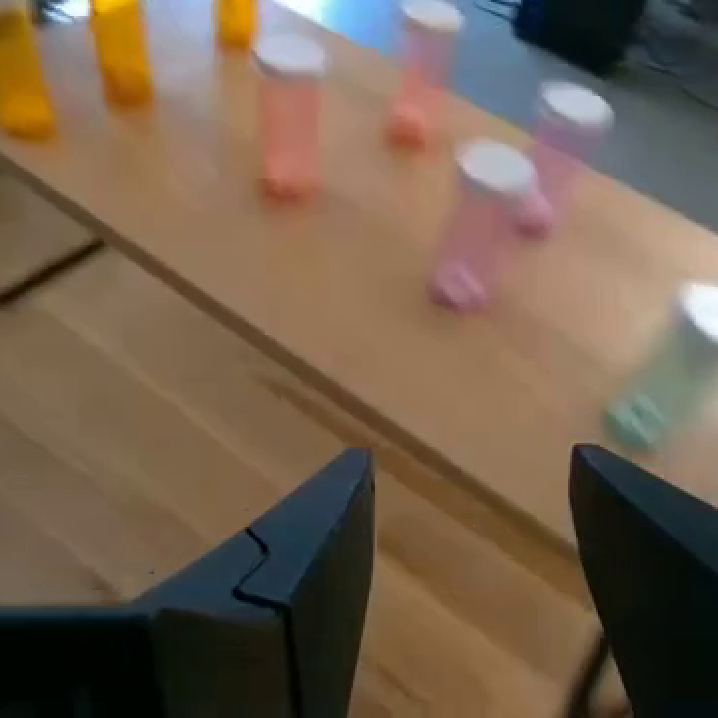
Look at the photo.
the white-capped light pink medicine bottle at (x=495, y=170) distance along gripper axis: 0.128 metres.
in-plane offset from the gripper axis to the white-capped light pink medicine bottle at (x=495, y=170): Right: 0.014 metres / up: 0.039 metres.
